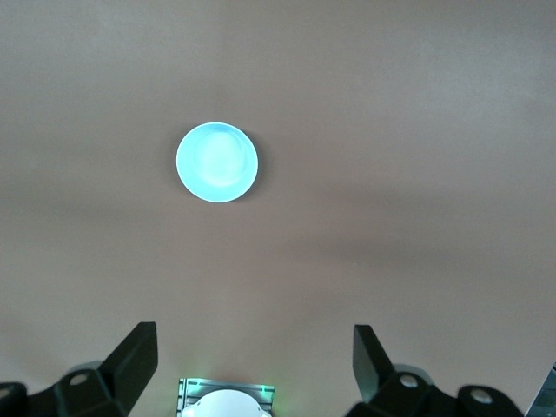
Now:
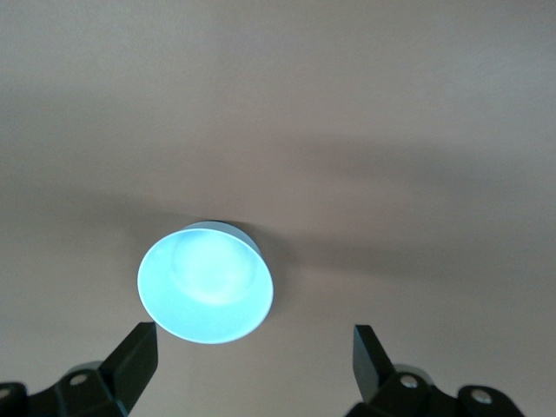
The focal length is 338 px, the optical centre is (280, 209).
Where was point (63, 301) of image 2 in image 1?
[119, 186]
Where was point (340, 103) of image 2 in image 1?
[297, 53]
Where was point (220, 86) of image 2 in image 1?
[228, 41]
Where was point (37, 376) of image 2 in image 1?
[95, 245]
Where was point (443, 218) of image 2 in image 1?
[361, 125]
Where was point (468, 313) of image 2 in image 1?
[381, 191]
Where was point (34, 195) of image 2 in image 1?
[108, 109]
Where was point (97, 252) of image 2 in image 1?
[146, 149]
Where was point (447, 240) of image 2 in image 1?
[364, 140]
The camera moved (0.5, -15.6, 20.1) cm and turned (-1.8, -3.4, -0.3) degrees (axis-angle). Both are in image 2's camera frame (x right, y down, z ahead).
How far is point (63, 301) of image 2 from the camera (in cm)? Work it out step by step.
In image 1: (119, 186)
Lens distortion: small
Without the rotation = (119, 186) rotated by (1.8, 3.4, 0.3) degrees = (143, 175)
Shift in y = 175 − 301 = -126 px
Pixels from centre = 175 − 209 = -34 px
Depth = (focal length × move down − pixels from centre × move ahead) ÷ shift = (338 × (-15.6) − (-34) × 20.1) ÷ (-126) = (-5272.8 − (-683.4)) ÷ (-126) = -4589.4 ÷ (-126) = 36.4 cm
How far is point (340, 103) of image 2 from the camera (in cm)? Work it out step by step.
In image 1: (297, 53)
Lens distortion: small
Without the rotation = (297, 53) rotated by (1.8, 3.4, 0.3) degrees = (318, 39)
Shift in y = 39 − 103 = -64 px
Pixels from centre = 39 − 209 = -170 px
Depth = (focal length × move down − pixels from centre × move ahead) ÷ shift = (338 × (-15.6) − (-170) × 20.1) ÷ (-64) = (-5272.8 − (-3417)) ÷ (-64) = -1855.8 ÷ (-64) = 29.0 cm
